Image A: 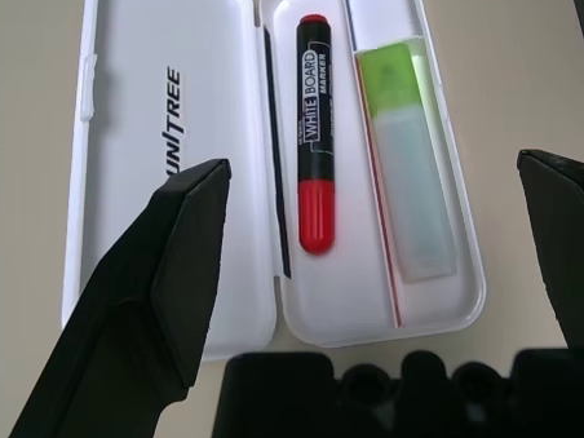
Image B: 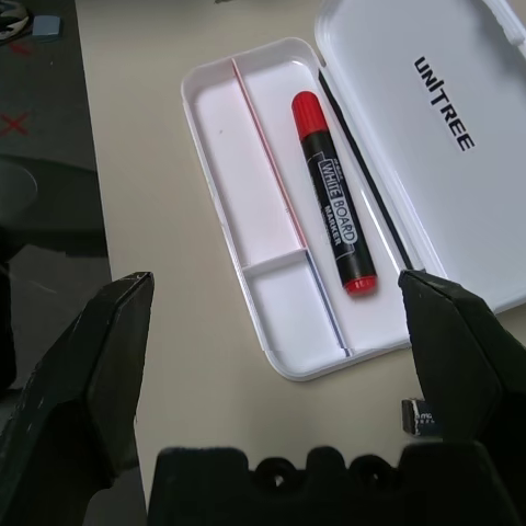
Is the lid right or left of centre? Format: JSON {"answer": "right"}
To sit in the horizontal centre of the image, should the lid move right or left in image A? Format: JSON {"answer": "right"}
